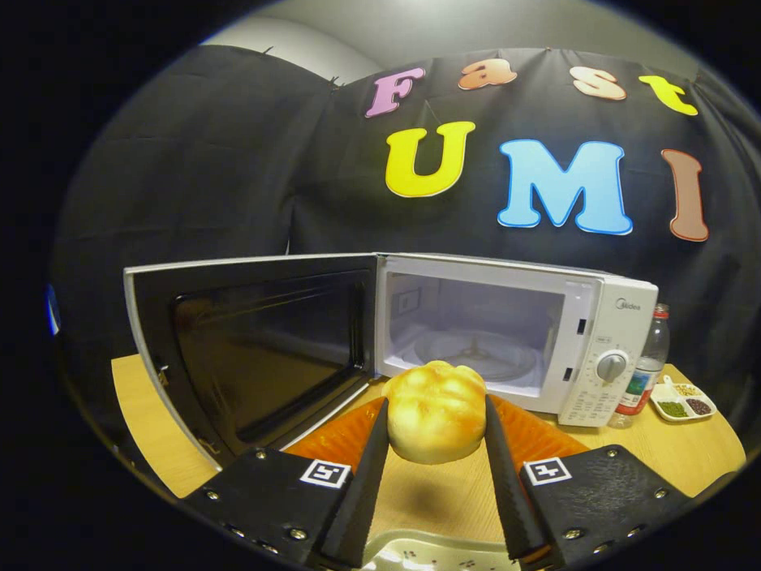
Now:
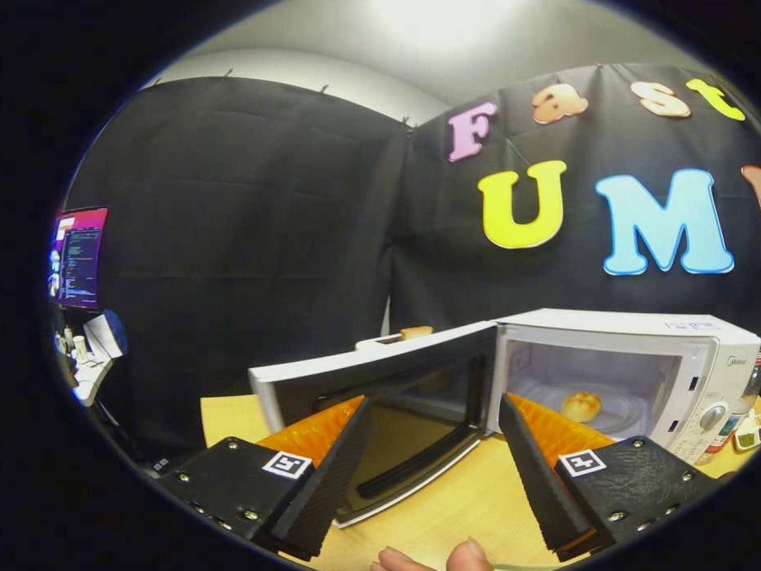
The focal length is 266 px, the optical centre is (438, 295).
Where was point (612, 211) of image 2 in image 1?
[513, 169]
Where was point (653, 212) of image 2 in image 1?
[553, 174]
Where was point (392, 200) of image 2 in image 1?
[300, 152]
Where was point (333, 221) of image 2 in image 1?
[240, 171]
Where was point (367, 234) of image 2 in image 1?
[271, 185]
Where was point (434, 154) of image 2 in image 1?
[352, 110]
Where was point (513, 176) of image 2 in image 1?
[422, 132]
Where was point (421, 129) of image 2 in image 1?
[346, 88]
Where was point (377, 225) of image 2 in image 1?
[282, 176]
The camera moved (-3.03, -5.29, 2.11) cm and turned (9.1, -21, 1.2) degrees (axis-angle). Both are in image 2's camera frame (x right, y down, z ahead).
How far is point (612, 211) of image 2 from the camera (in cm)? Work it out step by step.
Same point in image 1: (513, 169)
Lens distortion: too large to triangulate
Estimated depth ≈ 53.4 cm
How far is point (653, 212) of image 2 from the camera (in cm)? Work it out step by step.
Same point in image 1: (553, 174)
Lens distortion: too large to triangulate
Estimated depth ≈ 45.0 cm
